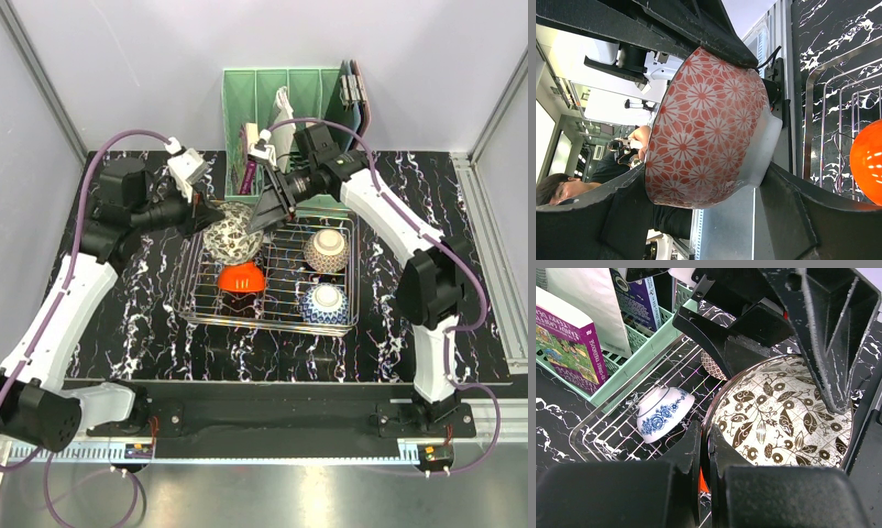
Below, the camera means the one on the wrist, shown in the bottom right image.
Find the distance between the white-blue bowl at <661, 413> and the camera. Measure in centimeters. Around 33 cm.
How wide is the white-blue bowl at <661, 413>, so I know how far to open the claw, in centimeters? Best guess: 10 cm.
